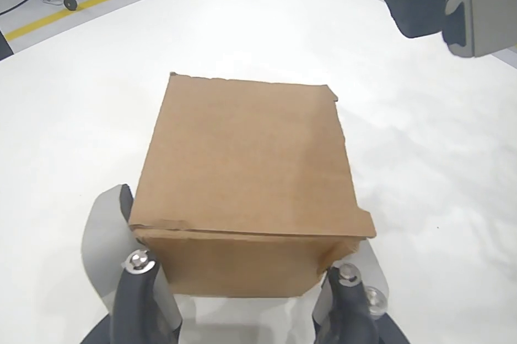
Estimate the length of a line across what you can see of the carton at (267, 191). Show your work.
Physical span ≈ 7.8 cm
Edges: (138, 181), (356, 198)
Apparent span = √((356 - 138)² + (198 - 181)²) = 219 px
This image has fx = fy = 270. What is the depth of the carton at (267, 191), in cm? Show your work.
Depth = focal length × physical span / apparent span = 270 × 7.8 / 219 = 9.6 cm
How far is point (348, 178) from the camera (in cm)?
10.0
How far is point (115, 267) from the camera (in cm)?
8.6
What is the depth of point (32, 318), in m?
0.131
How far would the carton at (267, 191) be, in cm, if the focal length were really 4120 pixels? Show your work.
Depth = focal length × physical span / apparent span = 4120 × 7.8 / 219 = 146.7 cm
